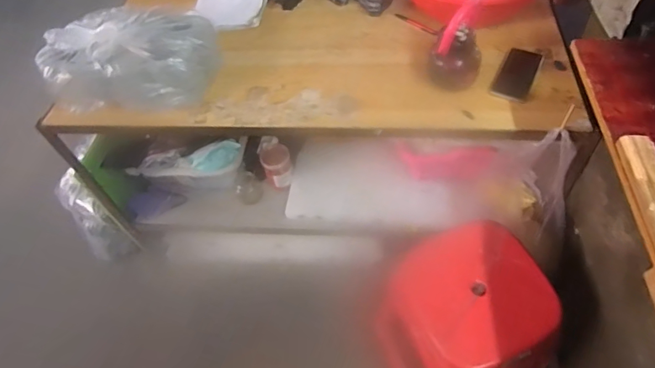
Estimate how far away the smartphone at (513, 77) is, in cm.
99.2
